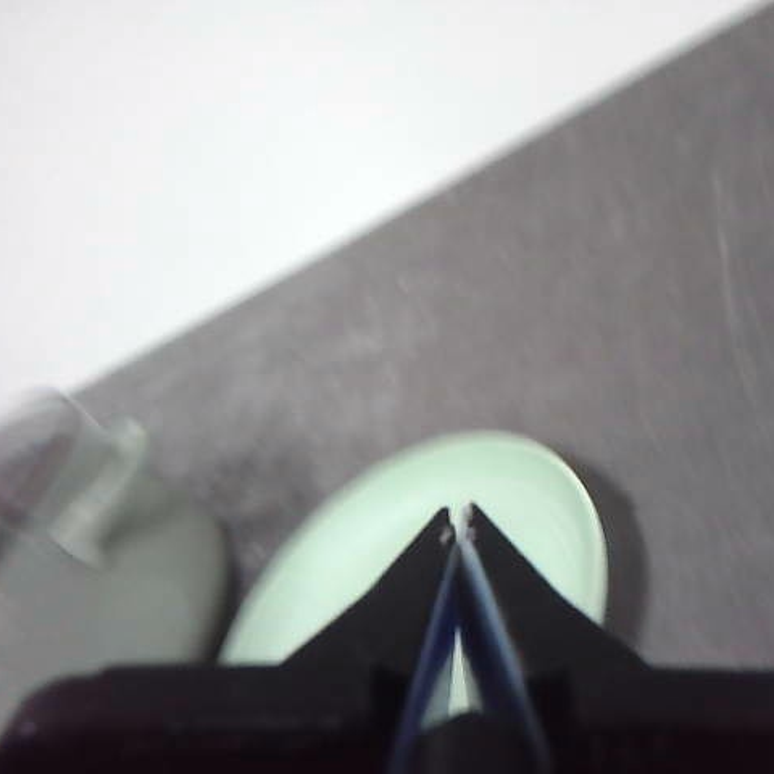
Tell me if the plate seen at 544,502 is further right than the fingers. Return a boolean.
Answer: true
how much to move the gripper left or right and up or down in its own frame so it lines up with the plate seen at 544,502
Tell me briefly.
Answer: It's 39 millimeters to the right and 100 millimeters down.
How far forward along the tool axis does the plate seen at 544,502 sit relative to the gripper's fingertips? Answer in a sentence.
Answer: The plate seen at 544,502 lies ahead of the gripper tips, along the gripper axis, by 190 millimeters.
